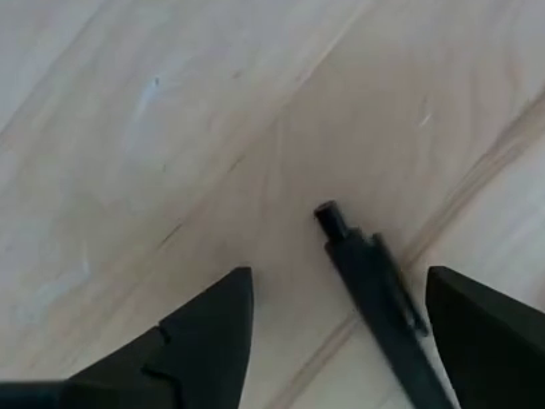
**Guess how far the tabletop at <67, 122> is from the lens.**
I'd estimate 0.087 m.

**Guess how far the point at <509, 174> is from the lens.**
I'd estimate 0.090 m.

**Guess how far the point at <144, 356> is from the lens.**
I'd estimate 0.065 m.

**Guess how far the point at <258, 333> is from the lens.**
I'd estimate 0.094 m.

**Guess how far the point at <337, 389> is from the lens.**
I'd estimate 0.097 m.

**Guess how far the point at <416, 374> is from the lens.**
I'd estimate 0.096 m.

